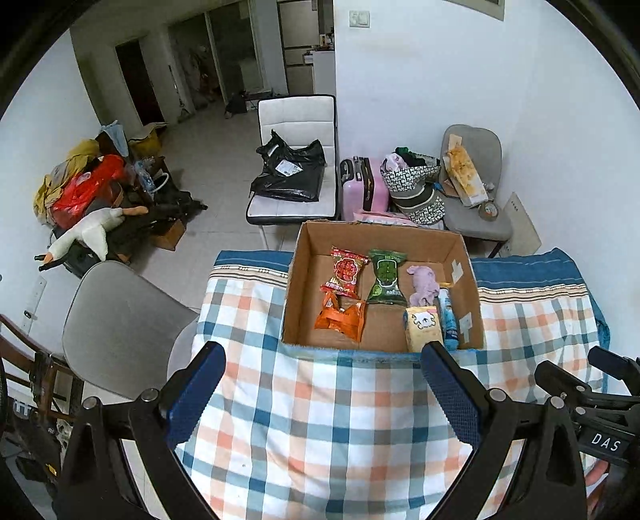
[INFO] the point at 275,267 range from camera: 54.1 cm
[INFO] the point at 273,81 range from camera: 280.9 cm
[INFO] the point at 491,128 range from camera: 88.6 cm
[INFO] the point at 186,124 range from camera: 301.2 cm
[INFO] the point at 159,96 range from camera: 263.3 cm
[INFO] the point at 116,285 range from camera: 51.9 cm
